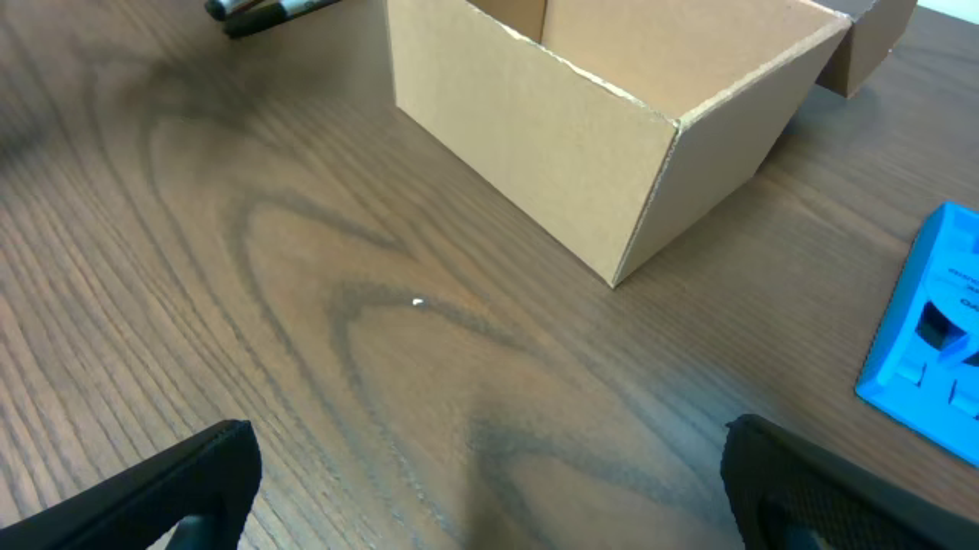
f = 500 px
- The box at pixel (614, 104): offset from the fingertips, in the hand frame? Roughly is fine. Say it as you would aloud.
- Right: five centimetres, up: five centimetres and forward: twelve centimetres
